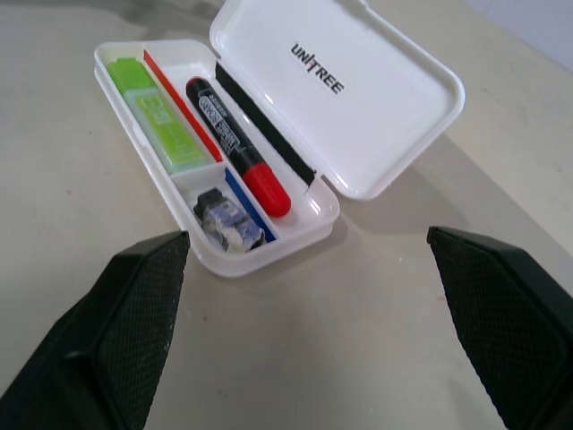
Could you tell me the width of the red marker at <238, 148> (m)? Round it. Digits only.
0.02
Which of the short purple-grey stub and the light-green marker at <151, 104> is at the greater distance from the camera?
light-green marker
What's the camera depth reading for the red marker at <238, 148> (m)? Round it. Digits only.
0.22
